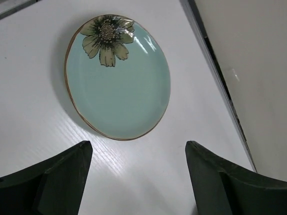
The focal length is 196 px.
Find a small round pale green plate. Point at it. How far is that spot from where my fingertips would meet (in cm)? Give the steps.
Where the fingertips would meet: pixel (137, 144), depth ≈ 14.9 cm
Small round pale green plate: pixel (118, 80), depth ≈ 31.6 cm
Ahead = object depth - fingertip depth = 31.6 - 14.9 = 16.7 cm
Right of the fingertips ≈ -3.8 cm
Down from the fingertips ≈ -8.4 cm
Distance = sqrt(ahead^2 + right^2 + down^2) = sqrt(16.7^2 + (-3.8)^2 + (-8.4)^2) = 19.1 cm
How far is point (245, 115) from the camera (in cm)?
60.0
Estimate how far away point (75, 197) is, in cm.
11.5
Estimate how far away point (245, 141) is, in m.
0.653
